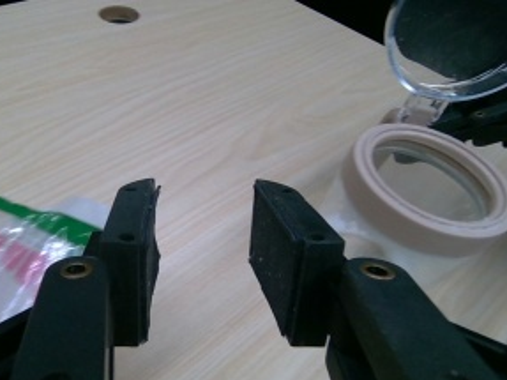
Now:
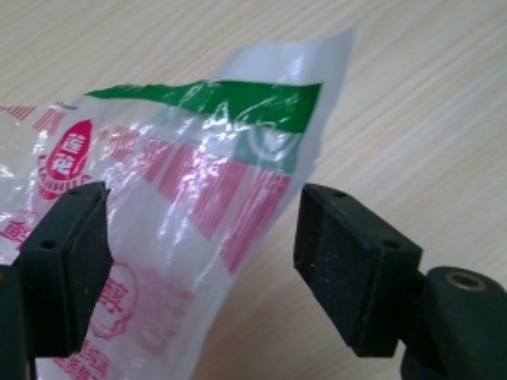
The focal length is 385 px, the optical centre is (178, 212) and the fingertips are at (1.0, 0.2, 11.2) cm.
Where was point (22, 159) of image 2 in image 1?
out of view
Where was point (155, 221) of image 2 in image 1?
[9, 298]
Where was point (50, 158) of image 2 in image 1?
out of view
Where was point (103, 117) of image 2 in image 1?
out of view
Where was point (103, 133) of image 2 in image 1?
out of view
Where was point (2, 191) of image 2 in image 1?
out of view
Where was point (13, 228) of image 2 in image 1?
out of view
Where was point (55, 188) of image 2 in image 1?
out of view
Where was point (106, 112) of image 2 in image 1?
out of view
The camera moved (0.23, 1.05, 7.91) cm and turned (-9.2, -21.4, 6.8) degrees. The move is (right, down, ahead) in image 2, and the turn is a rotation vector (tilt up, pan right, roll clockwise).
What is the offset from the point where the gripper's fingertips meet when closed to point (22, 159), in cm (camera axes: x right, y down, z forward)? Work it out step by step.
In image 1: out of view, so can't triangulate
Estimated depth: about 13.3 cm
Right of the camera = (x - centre x) * depth / focal length = (22 - 178) * 13.3 / 385 = -5.4 cm
Down from the camera = (y - centre y) * depth / focal length = (159 - 212) * 13.3 / 385 = -1.8 cm
Offset = (right, down, depth) - fingertips = (-5.4, -1.8, 13.3) - (1.0, 0.2, 11.2) = (-6.4, -2.0, 2.1) cm
Between the fingers? no
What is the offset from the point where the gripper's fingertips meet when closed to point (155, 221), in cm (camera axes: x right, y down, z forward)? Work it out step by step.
In image 1: (9, 298)
Lens distortion: small, but the parallax is too slight for a reliable depth
Estimated depth: about 10.2 cm
Right of the camera = (x - centre x) * depth / focal length = (155 - 178) * 10.2 / 385 = -0.6 cm
Down from the camera = (y - centre y) * depth / focal length = (221 - 212) * 10.2 / 385 = 0.2 cm
Offset = (right, down, depth) - fingertips = (-0.6, 0.2, 10.2) - (1.0, 0.2, 11.2) = (-1.6, 0.0, -1.0) cm
Between the fingers? yes
